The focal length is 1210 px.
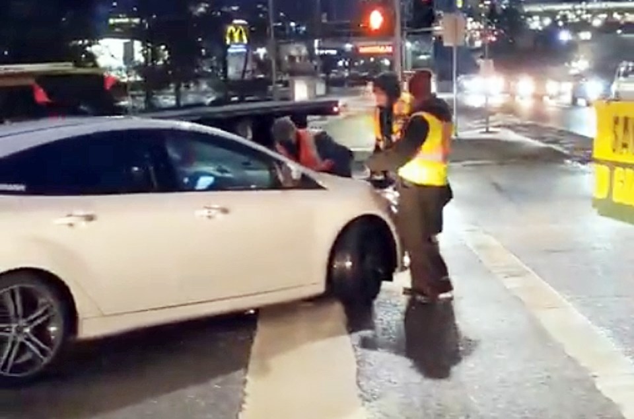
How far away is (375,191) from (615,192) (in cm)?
529

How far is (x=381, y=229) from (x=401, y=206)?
10.6 inches

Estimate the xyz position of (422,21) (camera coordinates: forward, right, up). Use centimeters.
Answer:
(2330, 204, 361)

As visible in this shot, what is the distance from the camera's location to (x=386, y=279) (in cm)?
958

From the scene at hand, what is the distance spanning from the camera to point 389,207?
9.48 meters

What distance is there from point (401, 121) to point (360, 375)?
4723 mm

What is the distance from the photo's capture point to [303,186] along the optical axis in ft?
28.9

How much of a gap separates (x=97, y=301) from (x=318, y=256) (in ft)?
6.21

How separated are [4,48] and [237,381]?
27135mm

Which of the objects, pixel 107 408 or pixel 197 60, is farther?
pixel 197 60

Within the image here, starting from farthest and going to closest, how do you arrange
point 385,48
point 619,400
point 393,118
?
point 385,48 > point 393,118 > point 619,400

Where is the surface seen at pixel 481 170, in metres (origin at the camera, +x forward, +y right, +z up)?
(20.39, 2.77, 0.65)

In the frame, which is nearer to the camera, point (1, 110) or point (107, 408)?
point (107, 408)

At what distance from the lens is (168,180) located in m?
8.00

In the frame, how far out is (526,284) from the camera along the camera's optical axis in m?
9.95

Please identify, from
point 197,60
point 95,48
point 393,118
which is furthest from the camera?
point 197,60

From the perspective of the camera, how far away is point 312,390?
6988 mm

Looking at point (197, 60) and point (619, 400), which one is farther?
point (197, 60)

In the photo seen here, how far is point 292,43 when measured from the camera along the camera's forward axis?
56781mm

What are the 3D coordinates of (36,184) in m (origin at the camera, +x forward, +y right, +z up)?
(7.43, -1.72, 0.16)

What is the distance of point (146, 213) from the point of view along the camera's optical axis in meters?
7.71

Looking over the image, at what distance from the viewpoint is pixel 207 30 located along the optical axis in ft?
153

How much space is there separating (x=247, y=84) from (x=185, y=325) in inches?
1581
